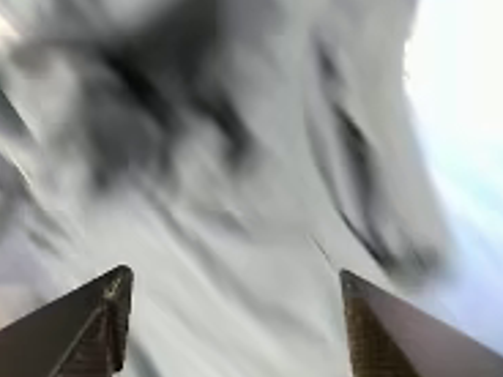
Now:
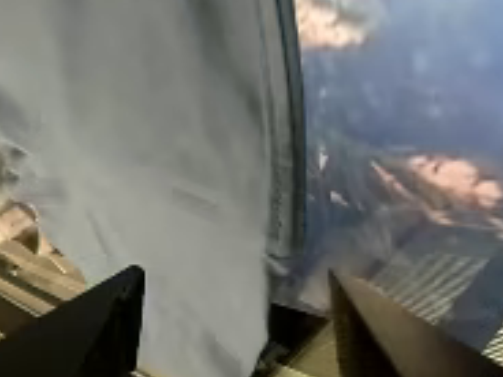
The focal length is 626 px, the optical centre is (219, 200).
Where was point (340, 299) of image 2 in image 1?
on the gripper
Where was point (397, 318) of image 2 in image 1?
on the gripper
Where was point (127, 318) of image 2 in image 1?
on the gripper
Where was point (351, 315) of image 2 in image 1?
on the gripper
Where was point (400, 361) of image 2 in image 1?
on the gripper
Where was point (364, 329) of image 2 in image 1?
on the gripper
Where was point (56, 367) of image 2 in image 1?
on the gripper
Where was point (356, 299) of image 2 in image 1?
on the gripper
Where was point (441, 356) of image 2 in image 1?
on the gripper
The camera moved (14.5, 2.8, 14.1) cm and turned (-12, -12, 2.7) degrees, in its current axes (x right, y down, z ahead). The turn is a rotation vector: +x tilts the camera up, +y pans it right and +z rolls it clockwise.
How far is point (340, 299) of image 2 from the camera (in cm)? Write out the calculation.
In image 1: it moves with the camera, so can't triangulate
Depth ≈ 17.8 cm
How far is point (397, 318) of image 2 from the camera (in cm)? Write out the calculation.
In image 1: it moves with the camera, so can't triangulate
Depth ≈ 15.5 cm
